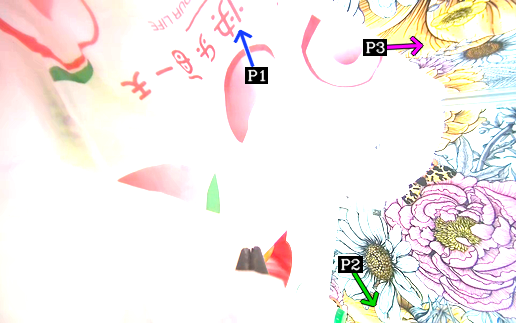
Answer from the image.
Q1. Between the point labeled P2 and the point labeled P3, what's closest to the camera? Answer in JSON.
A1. {"value": "point labeled P3"}

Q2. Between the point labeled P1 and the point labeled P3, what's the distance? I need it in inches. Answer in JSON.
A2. {"value_in": 19.8}

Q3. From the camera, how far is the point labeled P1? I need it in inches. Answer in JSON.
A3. {"value_in": 4.9}

